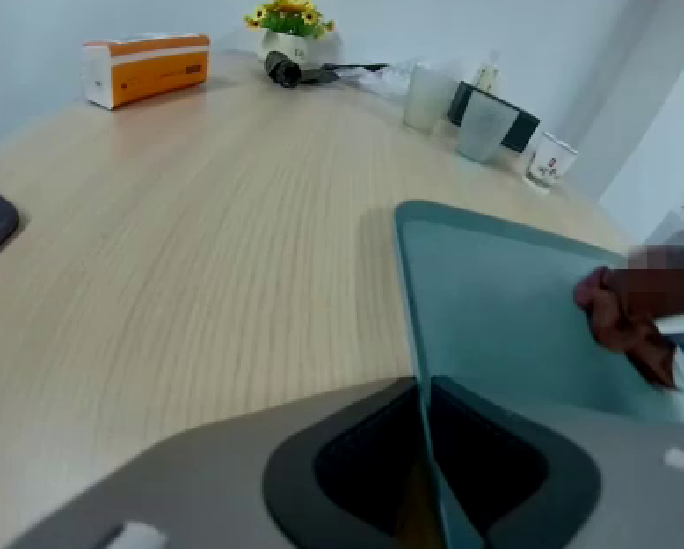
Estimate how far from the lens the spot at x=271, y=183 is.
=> Its depth is about 206 millimetres.
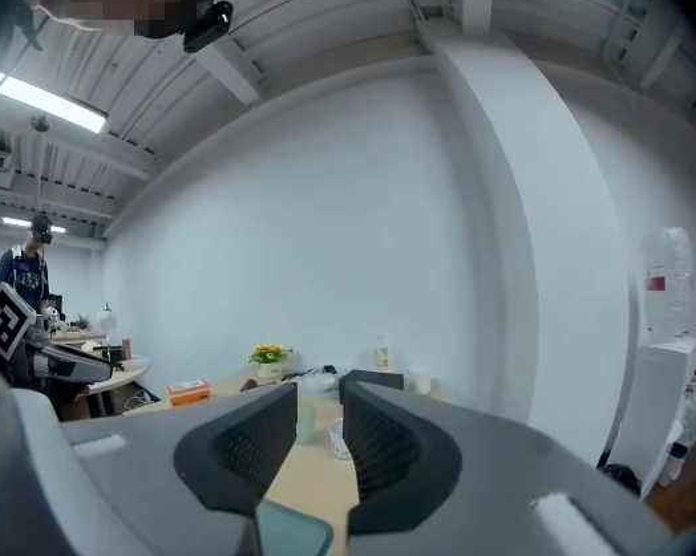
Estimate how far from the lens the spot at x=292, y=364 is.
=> Its depth is about 1003 millimetres.
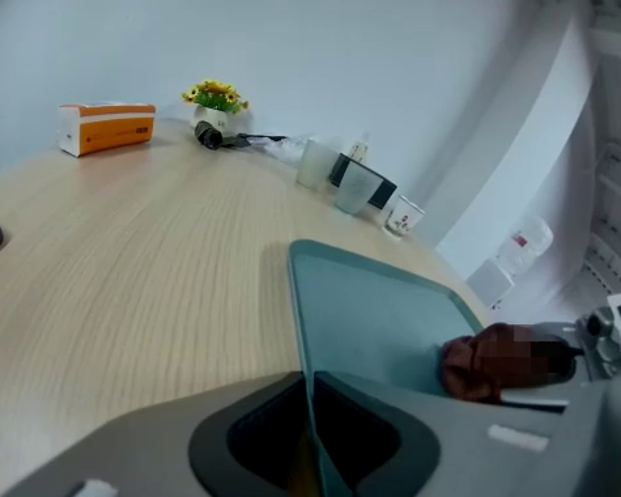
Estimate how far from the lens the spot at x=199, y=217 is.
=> Its depth is about 192 millimetres.
